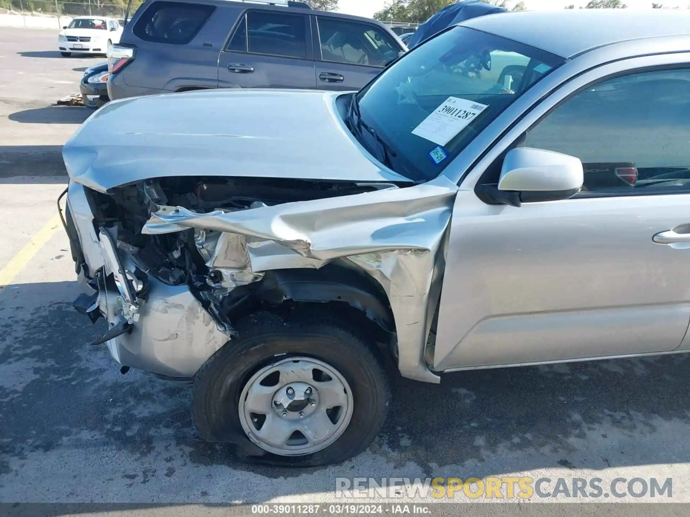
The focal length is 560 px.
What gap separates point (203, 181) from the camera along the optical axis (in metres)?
2.55

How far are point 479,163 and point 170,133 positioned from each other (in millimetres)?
1425

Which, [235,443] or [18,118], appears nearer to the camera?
[235,443]

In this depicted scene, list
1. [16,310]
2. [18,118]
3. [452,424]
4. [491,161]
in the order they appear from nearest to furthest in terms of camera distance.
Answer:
[491,161] → [452,424] → [16,310] → [18,118]

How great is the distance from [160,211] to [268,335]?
0.67 m

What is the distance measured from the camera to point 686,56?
243cm

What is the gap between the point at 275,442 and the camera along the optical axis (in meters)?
2.57

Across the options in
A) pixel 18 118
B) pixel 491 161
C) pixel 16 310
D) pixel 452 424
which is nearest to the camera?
pixel 491 161

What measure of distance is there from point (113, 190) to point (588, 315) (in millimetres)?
2160

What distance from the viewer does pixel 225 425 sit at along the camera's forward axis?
8.30 feet

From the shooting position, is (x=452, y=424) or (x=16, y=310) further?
(x=16, y=310)

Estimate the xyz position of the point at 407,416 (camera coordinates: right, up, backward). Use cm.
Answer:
(33, -84, -297)

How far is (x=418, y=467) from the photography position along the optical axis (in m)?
2.66

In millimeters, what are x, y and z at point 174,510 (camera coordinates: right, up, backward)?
(-729, -1077, -2389)

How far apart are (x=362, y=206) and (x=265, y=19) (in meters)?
5.44

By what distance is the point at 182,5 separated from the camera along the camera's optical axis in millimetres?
6617

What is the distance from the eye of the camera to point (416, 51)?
3.61m

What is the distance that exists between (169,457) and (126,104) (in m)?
1.95

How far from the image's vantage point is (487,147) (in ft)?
7.54

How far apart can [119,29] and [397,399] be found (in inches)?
972

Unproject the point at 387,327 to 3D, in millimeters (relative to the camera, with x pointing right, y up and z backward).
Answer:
(190, -306, -2488)

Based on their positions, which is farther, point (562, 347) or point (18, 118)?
point (18, 118)

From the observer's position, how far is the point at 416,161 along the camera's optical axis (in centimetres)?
252
